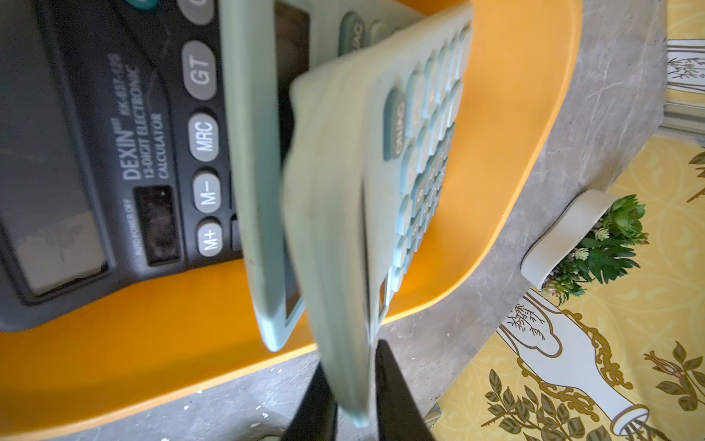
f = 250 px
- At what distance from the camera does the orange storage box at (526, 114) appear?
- 0.135 meters
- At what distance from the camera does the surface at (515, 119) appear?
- 0.139 meters
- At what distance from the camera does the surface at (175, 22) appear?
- 0.076 meters
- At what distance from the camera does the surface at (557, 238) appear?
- 0.360 meters
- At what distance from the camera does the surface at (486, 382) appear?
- 0.575 meters
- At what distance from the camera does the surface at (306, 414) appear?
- 0.062 meters
